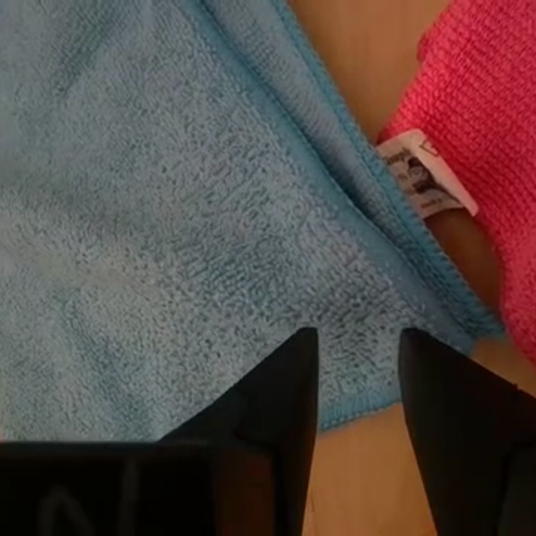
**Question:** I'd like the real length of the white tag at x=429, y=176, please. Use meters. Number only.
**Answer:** 0.023

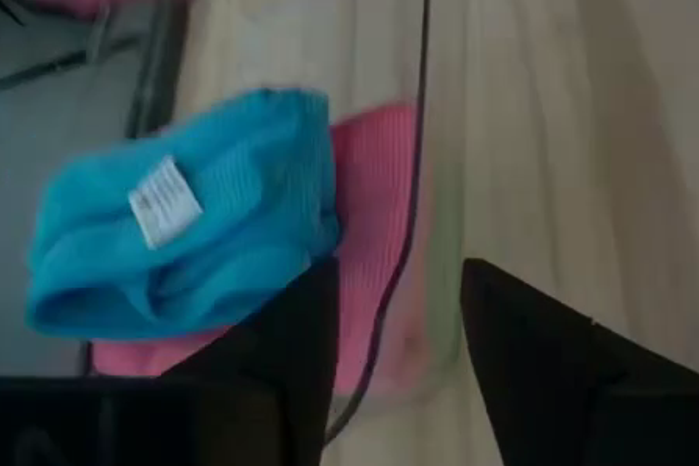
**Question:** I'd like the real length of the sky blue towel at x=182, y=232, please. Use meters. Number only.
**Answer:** 0.101

